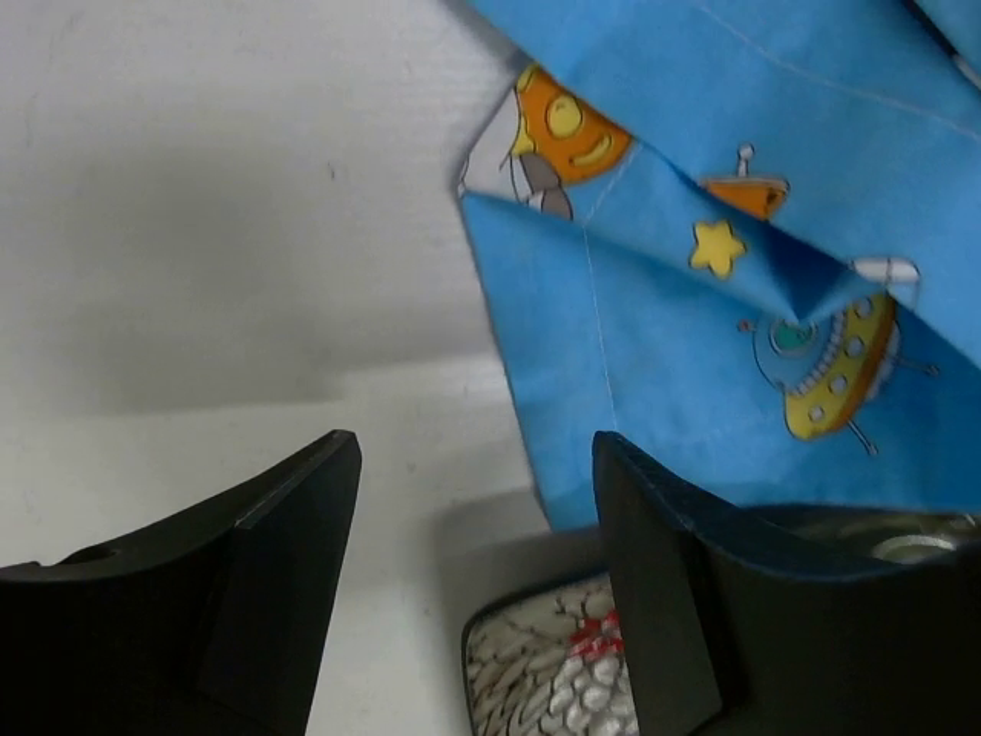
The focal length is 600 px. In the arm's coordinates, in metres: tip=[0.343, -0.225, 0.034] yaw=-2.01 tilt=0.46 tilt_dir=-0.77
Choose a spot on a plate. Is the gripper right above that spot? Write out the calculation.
Plate: at (537, 675)
Going straight down, the gripper lands at: (463, 410)
Error right in the picture ≈ 0.016 m
Error up in the picture ≈ -0.073 m
Picture right, in the arm's axes = (cos(yaw), sin(yaw)) = (cos(-2.01), sin(-2.01)) = (-0.425, -0.905)
Picture up, in the arm's axes = (-sin(yaw), cos(yaw)) = (0.905, -0.425)
Move = error right × picture right + error up × picture up = 0.016 × (-0.425, -0.905) + (-0.073) × (0.905, -0.425) = (-0.073, 0.017) m
Goal = tip + move = (0.343, -0.225) + (-0.073, 0.017) = (0.270, -0.208) m
Length of the move = √((-0.073)² + 0.017²) = 0.075 m
Lined up (within 0.02 m)? 0.075 ≥ 0.02, so no
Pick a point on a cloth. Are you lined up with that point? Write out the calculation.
Cloth: at (736, 230)
Going straight down, the gripper lands at: (463, 410)
Error right in the picture ≈ 0.056 m
Error up in the picture ≈ 0.053 m
Picture right, in the arm's axes = (cos(yaw), sin(yaw)) = (cos(-2.01), sin(-2.01)) = (-0.425, -0.905)
Picture up, in the arm's axes = (-sin(yaw), cos(yaw)) = (0.905, -0.425)
Move = error right × picture right + error up × picture up = 0.056 × (-0.425, -0.905) + 0.053 × (0.905, -0.425) = (0.024, -0.073) m
Goal = tip + move = (0.343, -0.225) + (0.024, -0.073) = (0.367, -0.298) m
Length of the move = √(0.024² + (-0.073)²) = 0.077 m
Lined up (within 0.02 m)? 0.077 ≥ 0.02, so no
